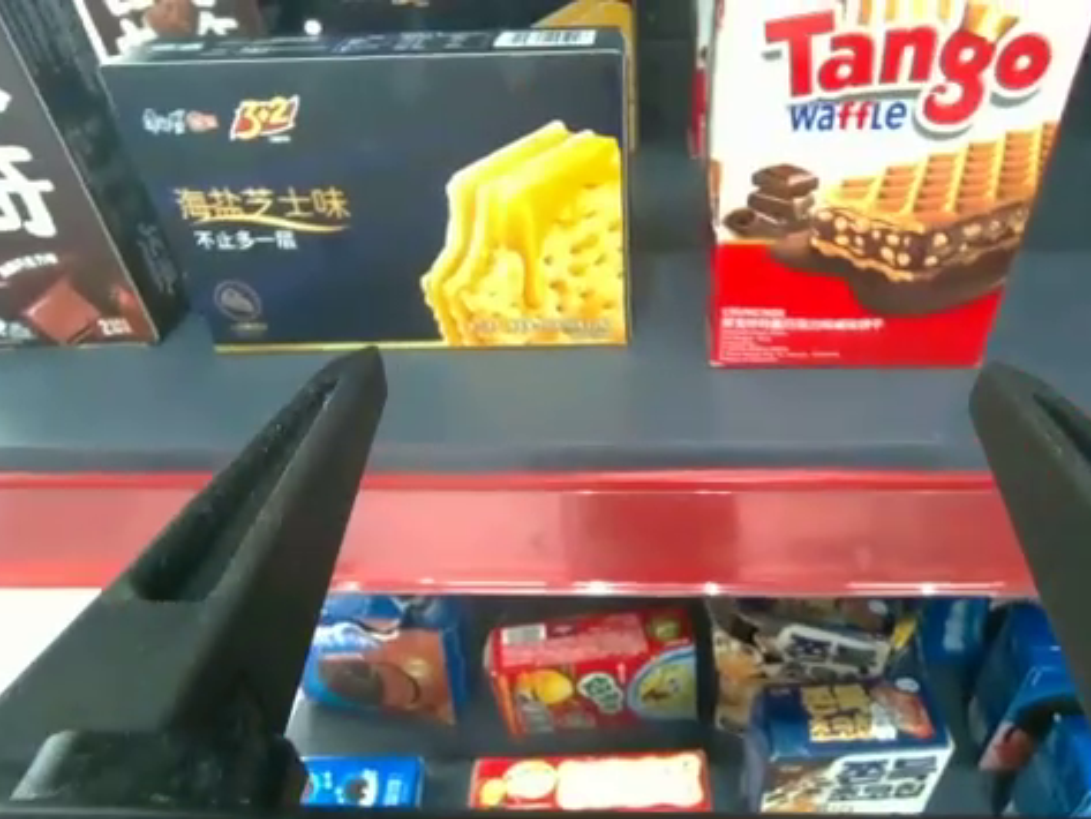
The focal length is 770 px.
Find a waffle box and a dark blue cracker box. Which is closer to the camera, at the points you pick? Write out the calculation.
Waffle box: at (882, 125), depth ≈ 22.0 cm
Dark blue cracker box: at (845, 737), depth ≈ 42.2 cm
Comparison: 22.0 < 42.2
Closer: waffle box
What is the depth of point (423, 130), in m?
0.238
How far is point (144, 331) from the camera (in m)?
0.295
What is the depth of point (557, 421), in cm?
25.4
